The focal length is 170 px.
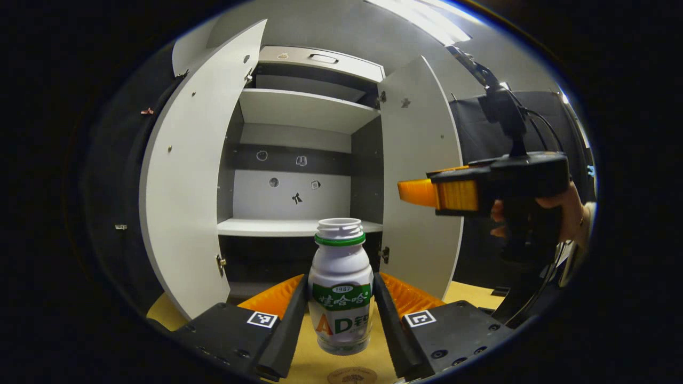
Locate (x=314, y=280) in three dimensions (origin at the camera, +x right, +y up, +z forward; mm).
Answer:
(-19, -73, 113)

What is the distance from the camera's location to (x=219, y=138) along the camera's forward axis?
0.959 ft

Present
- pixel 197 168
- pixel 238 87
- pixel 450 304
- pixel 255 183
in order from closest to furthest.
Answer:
pixel 450 304, pixel 197 168, pixel 238 87, pixel 255 183

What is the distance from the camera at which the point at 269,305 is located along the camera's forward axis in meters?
0.082

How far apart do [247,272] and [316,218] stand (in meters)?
0.375

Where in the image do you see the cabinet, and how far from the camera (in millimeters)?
(299, 123), 633 millimeters

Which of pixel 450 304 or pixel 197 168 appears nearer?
pixel 450 304

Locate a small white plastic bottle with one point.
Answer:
[340, 288]

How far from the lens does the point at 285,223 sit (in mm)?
542

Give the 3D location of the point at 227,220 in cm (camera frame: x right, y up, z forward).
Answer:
(-36.7, -9.4, 46.6)

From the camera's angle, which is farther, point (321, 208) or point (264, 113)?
point (321, 208)

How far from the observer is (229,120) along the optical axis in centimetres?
33.1

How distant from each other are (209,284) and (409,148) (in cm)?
58.7

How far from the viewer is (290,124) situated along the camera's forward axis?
0.639 m

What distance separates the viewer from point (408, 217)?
0.412m

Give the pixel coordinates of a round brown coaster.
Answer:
(352, 376)

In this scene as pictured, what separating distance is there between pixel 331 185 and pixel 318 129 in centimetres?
29.1

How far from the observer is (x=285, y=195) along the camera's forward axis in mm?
651

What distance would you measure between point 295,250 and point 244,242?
8.42 inches

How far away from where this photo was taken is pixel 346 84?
54.9cm
